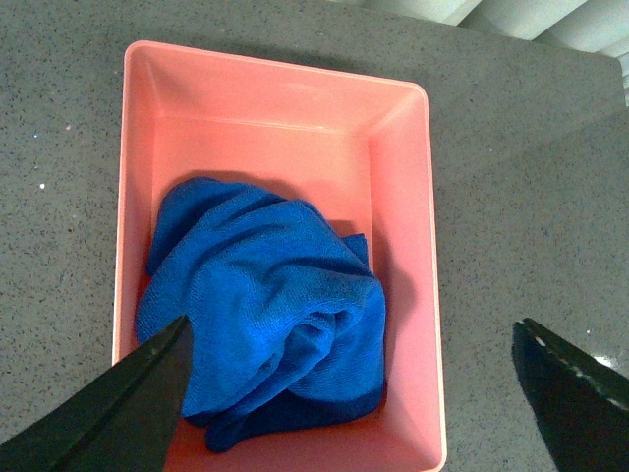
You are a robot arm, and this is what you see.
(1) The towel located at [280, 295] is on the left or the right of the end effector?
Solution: Left
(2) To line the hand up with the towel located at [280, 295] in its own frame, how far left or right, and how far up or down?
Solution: Left: 0.036 meters, down: 0.125 meters
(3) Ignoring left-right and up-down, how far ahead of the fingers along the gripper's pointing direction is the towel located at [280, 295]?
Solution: 0.174 meters
